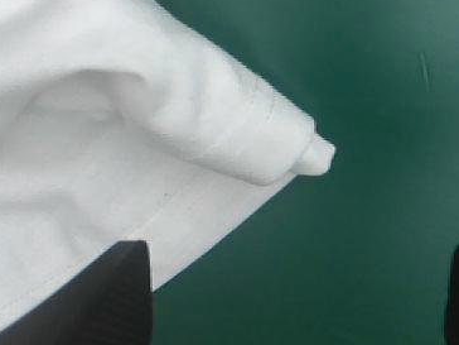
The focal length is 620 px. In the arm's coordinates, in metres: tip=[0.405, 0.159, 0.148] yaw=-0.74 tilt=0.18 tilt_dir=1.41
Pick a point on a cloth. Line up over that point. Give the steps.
Cloth: pixel (68, 121)
Spot straight below the gripper: (317, 187)
Offset right in the picture: about -0.072 m
Offset up in the picture: about 0.018 m
Picture right, in the arm's axes = (cos(yaw), sin(yaw)) = (cos(-0.74), sin(-0.74)) = (0.738, -0.674)
Picture up, in the arm's axes = (-sin(yaw), cos(yaw)) = (0.674, 0.738)
Move = offset right * picture right + offset up * picture up = -0.072 * (0.738, -0.674) + 0.018 * (0.674, 0.738) = (-0.041, 0.062) m
Goal = tip + move = (0.405, 0.159) + (-0.041, 0.062) = (0.364, 0.221) m
Distance to move = sqrt((-0.041)^2 + 0.062^2) = 0.074 m
Lined up already (within 0.02 m)? 0.074 >= 0.02, so no
